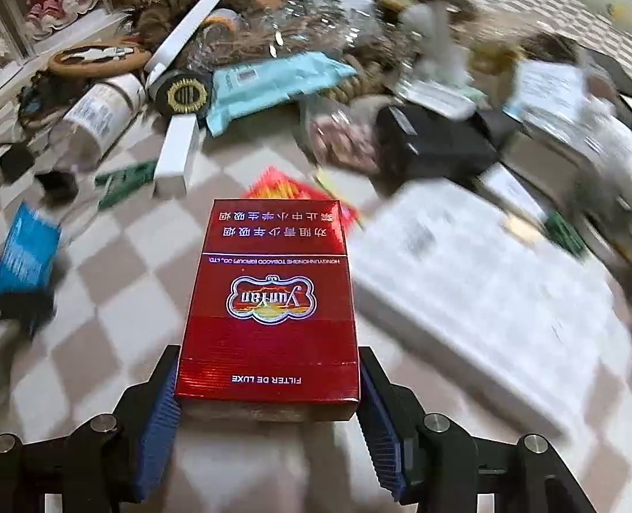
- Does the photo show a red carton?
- yes
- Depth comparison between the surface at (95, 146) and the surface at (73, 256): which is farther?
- the surface at (95, 146)
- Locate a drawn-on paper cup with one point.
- This image doesn't seem to have a drawn-on paper cup in it.
